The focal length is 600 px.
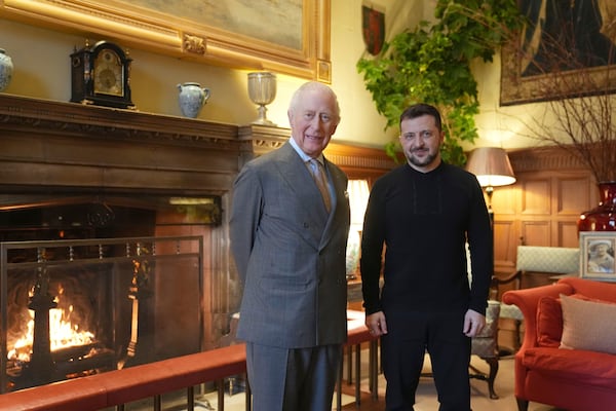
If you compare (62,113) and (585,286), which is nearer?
(62,113)

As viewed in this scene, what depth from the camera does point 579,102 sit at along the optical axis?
4.70 metres

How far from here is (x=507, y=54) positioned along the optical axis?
528 centimetres

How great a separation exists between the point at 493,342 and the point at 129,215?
2.29 metres

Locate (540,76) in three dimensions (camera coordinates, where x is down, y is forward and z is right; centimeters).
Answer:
(-109, 505, 196)

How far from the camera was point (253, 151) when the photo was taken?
3.62 meters

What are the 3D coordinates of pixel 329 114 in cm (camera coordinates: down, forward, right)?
(-24, 159, 6)

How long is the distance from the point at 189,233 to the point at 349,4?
233 cm

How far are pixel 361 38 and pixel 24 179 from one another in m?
3.01

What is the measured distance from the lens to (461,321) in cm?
196

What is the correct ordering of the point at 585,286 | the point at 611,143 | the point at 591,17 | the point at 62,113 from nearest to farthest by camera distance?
the point at 62,113 < the point at 585,286 < the point at 611,143 < the point at 591,17

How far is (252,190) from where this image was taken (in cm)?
158

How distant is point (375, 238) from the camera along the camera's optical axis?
2.04 m

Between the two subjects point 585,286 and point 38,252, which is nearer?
point 38,252

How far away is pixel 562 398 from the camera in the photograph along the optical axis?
9.91 ft

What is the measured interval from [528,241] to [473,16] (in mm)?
1957

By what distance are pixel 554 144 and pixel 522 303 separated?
7.33 feet

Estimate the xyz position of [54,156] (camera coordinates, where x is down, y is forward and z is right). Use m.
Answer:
(-0.23, 2.82, -1.19)

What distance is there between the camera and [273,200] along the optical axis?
1.58 metres

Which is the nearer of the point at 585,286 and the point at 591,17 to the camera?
the point at 585,286

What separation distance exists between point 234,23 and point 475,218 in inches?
88.5

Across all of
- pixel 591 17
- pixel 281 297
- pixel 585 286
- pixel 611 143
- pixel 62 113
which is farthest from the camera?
pixel 591 17

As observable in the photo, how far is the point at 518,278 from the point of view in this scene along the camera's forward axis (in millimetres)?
5051
